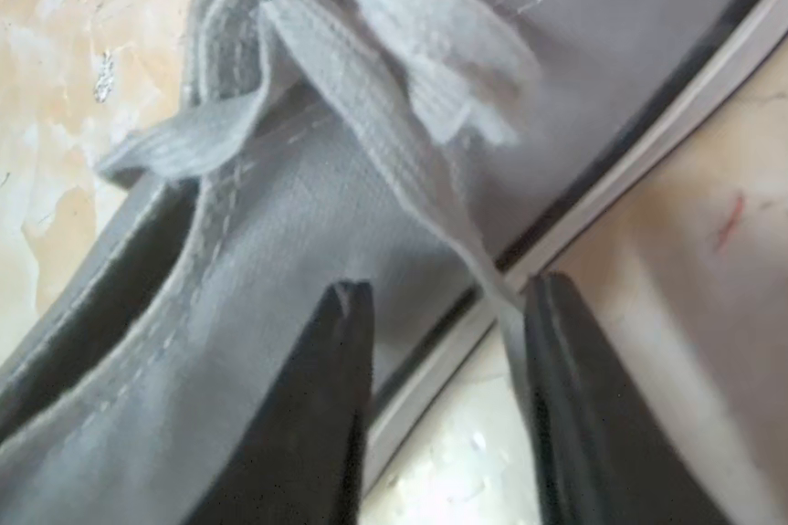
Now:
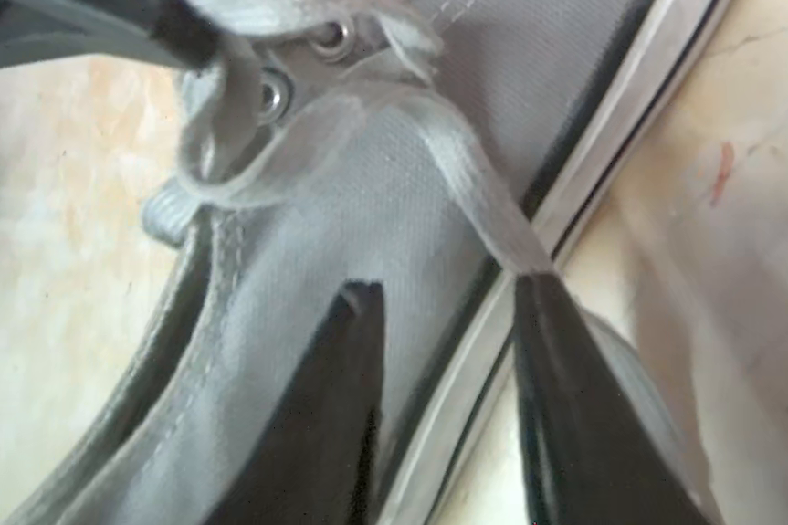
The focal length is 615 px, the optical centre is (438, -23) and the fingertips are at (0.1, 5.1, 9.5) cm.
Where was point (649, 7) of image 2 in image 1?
[717, 48]
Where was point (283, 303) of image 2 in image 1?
[271, 283]
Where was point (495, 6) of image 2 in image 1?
[567, 8]
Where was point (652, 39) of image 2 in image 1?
[710, 80]
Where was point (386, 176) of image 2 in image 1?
[411, 167]
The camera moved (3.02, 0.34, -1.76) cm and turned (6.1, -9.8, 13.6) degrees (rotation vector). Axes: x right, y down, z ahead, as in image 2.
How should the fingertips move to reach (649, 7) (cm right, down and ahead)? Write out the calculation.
In image 1: (717, 48)
Lens distortion: small
With the camera's turn undone = (717, 48) rotated by (-6.1, 9.8, -13.6) degrees = (879, 36)
Parallax in x = 879 - 649 = 230 px
Pixels from centre = 879 - 438 = 441 px
Depth = (focal length * move right - pixels from centre * move ahead) / parallax = (615 * 3.02 - 441 * (-1.76)) / 230 = (1857.3 - (-776.16)) / 230 = 2633.46 / 230 = 11.4 cm
Right of the camera = (x - centre x) * depth / focal length = (649 - 438) * 11.4 / 615 = 3.9 cm
Down from the camera = (y - centre y) * depth / focal length = (7 - (-23)) * 11.4 / 615 = 0.6 cm
Offset = (right, down, depth) - fingertips = (3.9, 0.6, 11.4) - (0.1, 5.1, 9.5) = (3.8, -4.5, 1.9) cm
Between the fingers? no
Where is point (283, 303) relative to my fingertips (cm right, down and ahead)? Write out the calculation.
In image 1: (271, 283)
Lens distortion: small
With the camera's turn undone = (271, 283) rotated by (-6.1, 9.8, -13.6) degrees = (459, 381)
Parallax in x = 459 - 283 = 176 px
Pixels from centre = 459 - 438 = 21 px
Depth = (focal length * move right - pixels from centre * move ahead) / parallax = (615 * 3.02 - 21 * (-1.76)) / 176 = (1857.3 - (-36.96)) / 176 = 1894.26 / 176 = 10.8 cm
Right of the camera ~ -2.7 cm
Down from the camera ~ 5.4 cm
Offset = (right, down, depth) - fingertips = (-2.7, 5.4, 10.8) - (0.1, 5.1, 9.5) = (-2.8, 0.3, 1.3) cm
Between the fingers? maybe
